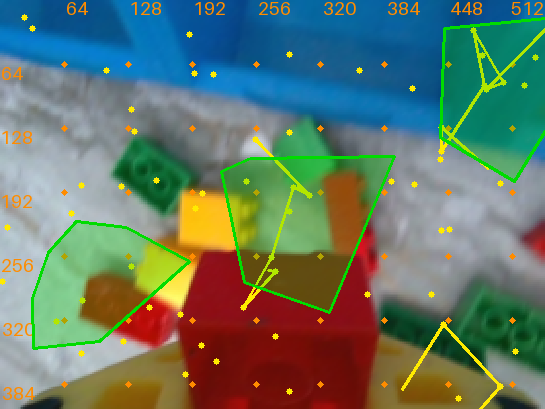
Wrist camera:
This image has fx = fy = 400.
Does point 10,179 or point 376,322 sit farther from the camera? Point 10,179, it's more distant.
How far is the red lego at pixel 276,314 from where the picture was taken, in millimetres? About 61 millimetres from the camera.
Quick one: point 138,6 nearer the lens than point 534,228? Yep
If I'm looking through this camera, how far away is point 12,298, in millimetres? Somewhere near 319 millimetres.
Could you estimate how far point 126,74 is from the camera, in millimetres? Estimated at 217 millimetres.
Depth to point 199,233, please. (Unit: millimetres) About 243 millimetres from the camera.
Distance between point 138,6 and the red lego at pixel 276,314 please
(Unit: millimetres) About 155 millimetres, straight-line.
